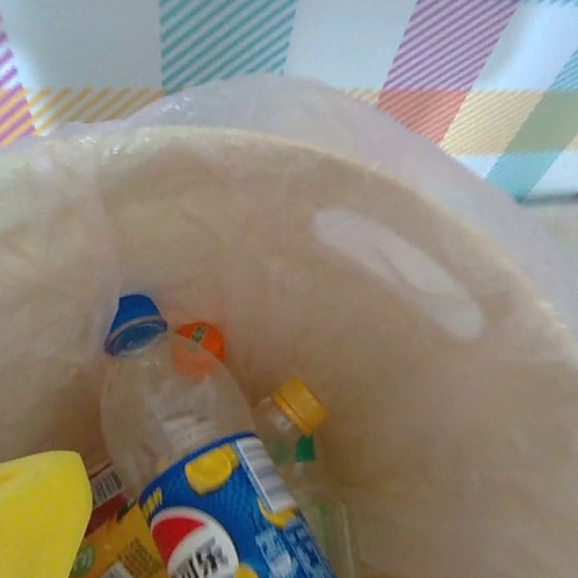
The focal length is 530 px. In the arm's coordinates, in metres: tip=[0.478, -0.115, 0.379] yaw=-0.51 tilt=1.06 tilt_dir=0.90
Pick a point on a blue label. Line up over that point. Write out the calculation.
Blue label: pixel (196, 493)
Going straight down, the gripper lands at: (256, 557)
Gap right in the image ≈ -0.025 m
Gap up in the image ≈ 0.023 m
Image right, in the arm's axes = (cos(yaw), sin(yaw)) = (cos(-0.51), sin(-0.51)) = (0.873, -0.488)
Image up, in the arm's axes = (-sin(yaw), cos(yaw)) = (0.488, 0.873)
Move = gap right · image right + gap up · image up = -0.025 · (0.873, -0.488) + 0.023 · (0.488, 0.873) = (-0.011, 0.032) m
New position = tip + move = (0.478, -0.115) + (-0.011, 0.032) = (0.467, -0.083) m
Distance to move = √((-0.011)² + 0.032²) = 0.034 m
Lined up already (within 0.02 m)? 0.034 ≥ 0.02, so no
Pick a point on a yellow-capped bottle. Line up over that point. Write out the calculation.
Yellow-capped bottle: pixel (291, 418)
Going straight down, the gripper lands at: (256, 557)
Gap right in the image ≈ 0.021 m
Gap up in the image ≈ 0.076 m
Image right, in the arm's axes = (cos(yaw), sin(yaw)) = (cos(-0.51), sin(-0.51)) = (0.873, -0.488)
Image up, in the arm's axes = (-sin(yaw), cos(yaw)) = (0.488, 0.873)
Move = gap right · image right + gap up · image up = 0.021 · (0.873, -0.488) + 0.076 · (0.488, 0.873) = (0.055, 0.056) m
New position = tip + move = (0.478, -0.115) + (0.055, 0.056) = (0.533, -0.059) m
Distance to move = √(0.055² + 0.056²) = 0.078 m
Lined up already (within 0.02 m)? 0.078 ≥ 0.02, so no
